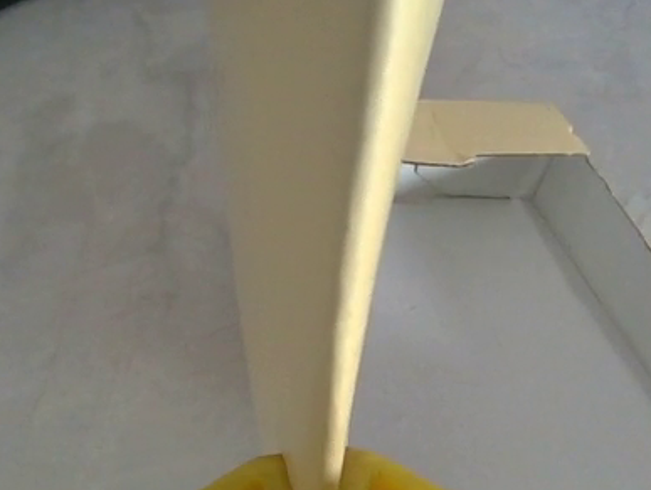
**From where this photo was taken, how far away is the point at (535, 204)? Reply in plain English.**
The point at (535, 204) appears at a camera distance of 0.300 meters.

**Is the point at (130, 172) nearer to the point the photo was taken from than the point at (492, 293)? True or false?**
false

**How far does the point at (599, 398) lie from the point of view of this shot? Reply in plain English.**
The z-distance from the camera to the point at (599, 398) is 0.248 meters.

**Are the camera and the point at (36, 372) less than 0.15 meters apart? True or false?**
false

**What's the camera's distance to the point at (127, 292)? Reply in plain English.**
The depth at the point at (127, 292) is 0.309 meters.

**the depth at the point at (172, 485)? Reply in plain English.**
The estimated depth of the point at (172, 485) from the camera is 0.245 meters.

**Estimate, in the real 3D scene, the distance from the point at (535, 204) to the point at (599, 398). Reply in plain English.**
distance from the point at (535, 204) to the point at (599, 398) is roughly 0.092 meters

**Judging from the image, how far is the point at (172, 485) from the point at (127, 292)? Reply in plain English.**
The straight-line distance between the point at (172, 485) and the point at (127, 292) is 0.101 meters.

